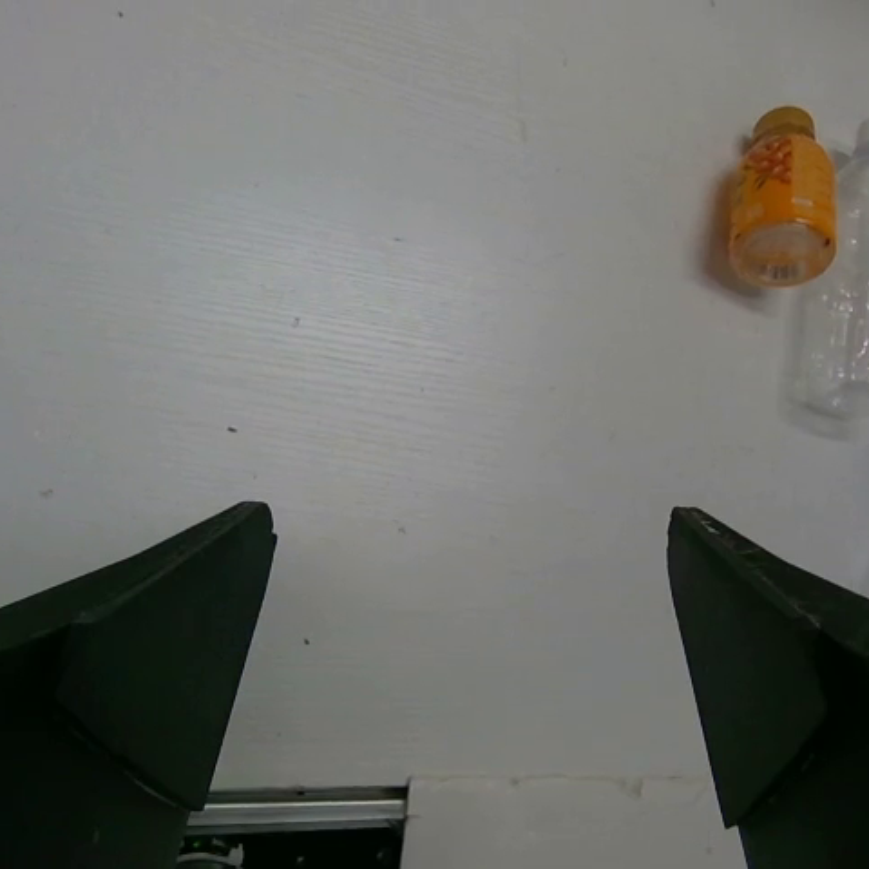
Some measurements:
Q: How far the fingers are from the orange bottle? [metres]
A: 0.367 m.
